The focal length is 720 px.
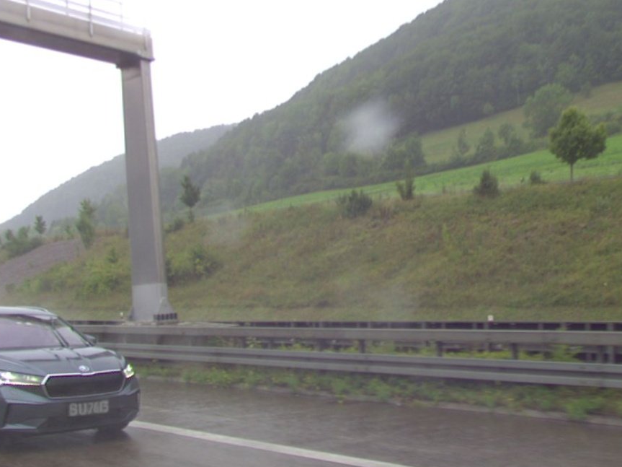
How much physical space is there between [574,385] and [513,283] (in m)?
28.8

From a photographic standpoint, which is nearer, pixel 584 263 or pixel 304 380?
pixel 304 380

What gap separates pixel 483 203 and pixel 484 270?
10646 mm

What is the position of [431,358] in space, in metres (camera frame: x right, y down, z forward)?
(2.05, 2.05, 12.04)

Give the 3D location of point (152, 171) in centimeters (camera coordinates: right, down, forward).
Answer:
(-397, -148, 1834)

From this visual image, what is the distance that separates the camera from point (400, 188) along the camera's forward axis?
59550 millimetres

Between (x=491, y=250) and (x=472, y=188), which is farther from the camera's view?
(x=472, y=188)

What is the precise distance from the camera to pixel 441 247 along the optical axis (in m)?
46.3

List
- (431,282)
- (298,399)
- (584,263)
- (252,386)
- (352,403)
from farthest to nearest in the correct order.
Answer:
1. (431,282)
2. (584,263)
3. (252,386)
4. (298,399)
5. (352,403)

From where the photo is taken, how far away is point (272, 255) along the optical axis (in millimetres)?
59879

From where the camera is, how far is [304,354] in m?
14.3

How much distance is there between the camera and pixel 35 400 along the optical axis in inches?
393

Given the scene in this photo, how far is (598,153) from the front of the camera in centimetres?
4797

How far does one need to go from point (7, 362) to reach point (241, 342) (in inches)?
220

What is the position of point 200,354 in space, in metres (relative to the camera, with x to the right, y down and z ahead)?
(-2.35, 2.49, 15.12)

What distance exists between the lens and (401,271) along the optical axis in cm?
4579

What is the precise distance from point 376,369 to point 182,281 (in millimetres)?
52844

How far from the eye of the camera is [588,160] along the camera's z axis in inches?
1887

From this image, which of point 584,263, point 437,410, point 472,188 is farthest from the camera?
point 472,188

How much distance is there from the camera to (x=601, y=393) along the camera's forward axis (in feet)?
31.8

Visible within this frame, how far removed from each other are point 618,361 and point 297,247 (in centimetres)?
4816

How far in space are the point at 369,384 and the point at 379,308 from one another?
29292 mm

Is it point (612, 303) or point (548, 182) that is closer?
point (612, 303)
